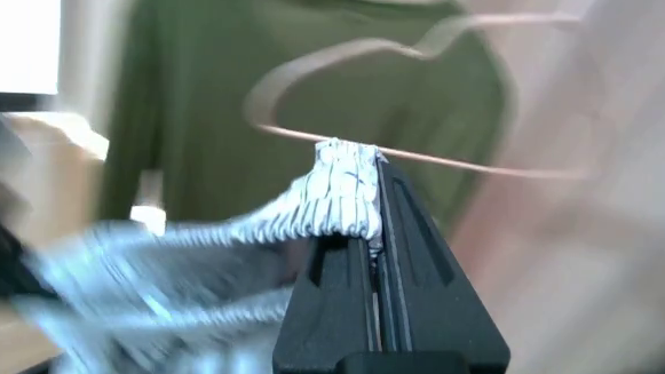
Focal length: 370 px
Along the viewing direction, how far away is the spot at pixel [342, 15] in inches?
About 25.2 inches
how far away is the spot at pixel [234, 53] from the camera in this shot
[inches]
About 24.6 inches
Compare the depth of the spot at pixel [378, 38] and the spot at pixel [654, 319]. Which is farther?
The spot at pixel [378, 38]
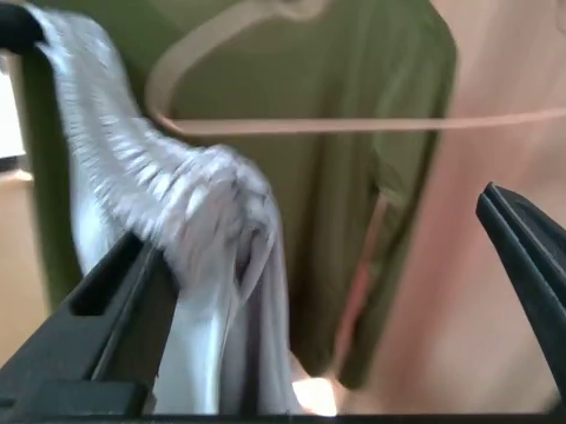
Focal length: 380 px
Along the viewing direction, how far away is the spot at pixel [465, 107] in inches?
About 19.5 inches
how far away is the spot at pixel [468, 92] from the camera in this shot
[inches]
About 19.2 inches
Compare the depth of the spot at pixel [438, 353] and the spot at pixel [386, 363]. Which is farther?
The spot at pixel [386, 363]
